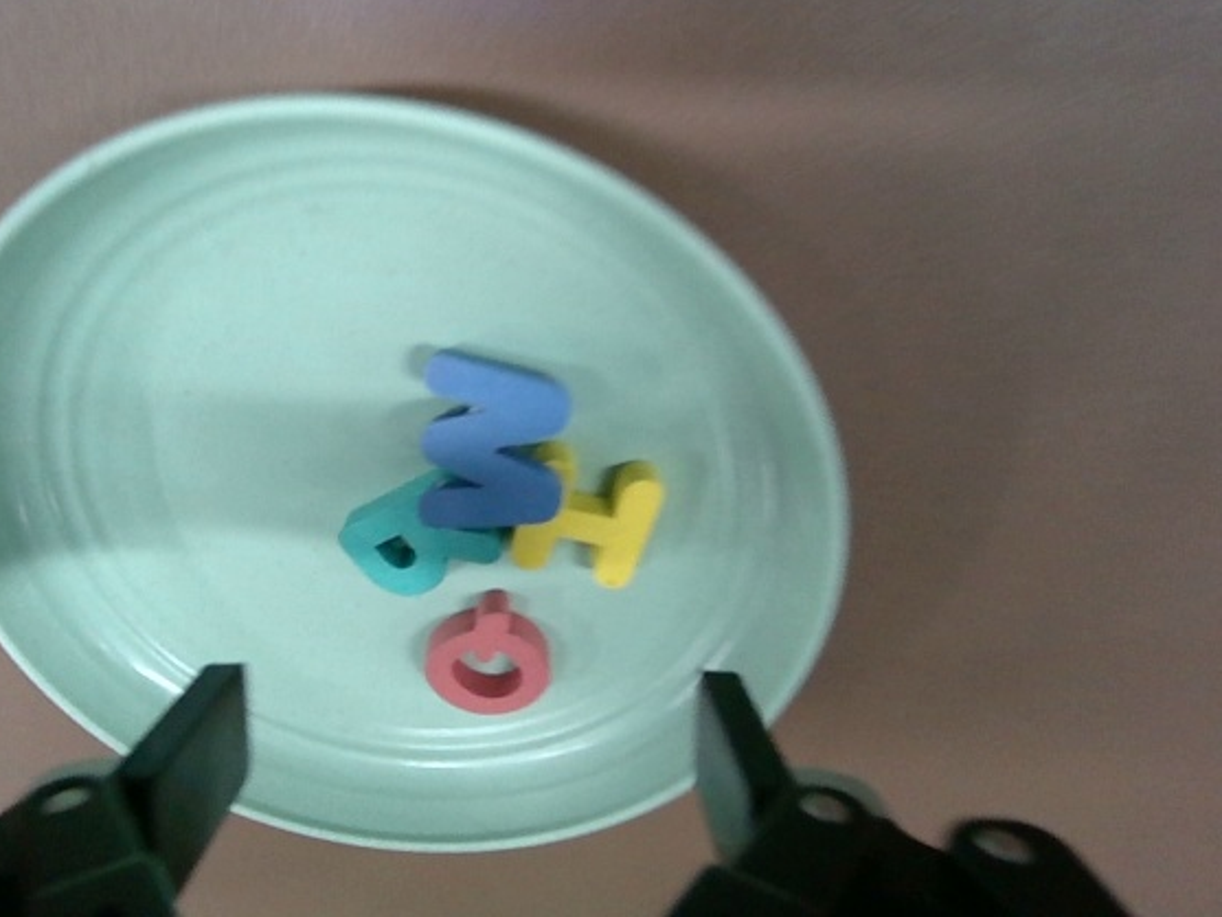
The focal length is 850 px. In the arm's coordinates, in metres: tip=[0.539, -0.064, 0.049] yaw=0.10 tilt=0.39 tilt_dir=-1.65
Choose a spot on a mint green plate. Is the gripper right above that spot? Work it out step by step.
Mint green plate: pixel (180, 345)
Where the gripper would land: (499, 553)
Gap right in the picture: about -0.070 m
Gap up in the picture: about 0.055 m
Picture right, in the arm's axes = (cos(yaw), sin(yaw)) = (cos(0.10), sin(0.10)) = (0.995, 0.100)
Picture up, in the arm's axes = (-sin(yaw), cos(yaw)) = (-0.100, 0.995)
Move = gap right * picture right + gap up * picture up = -0.070 * (0.995, 0.100) + 0.055 * (-0.100, 0.995) = (-0.075, 0.048) m
Target = tip + move = (0.539, -0.064) + (-0.075, 0.048) = (0.464, -0.016) m
Distance to move = sqrt((-0.075)^2 + 0.048^2) = 0.089 m
Lined up (within 0.02 m)? 0.089 >= 0.02, so no
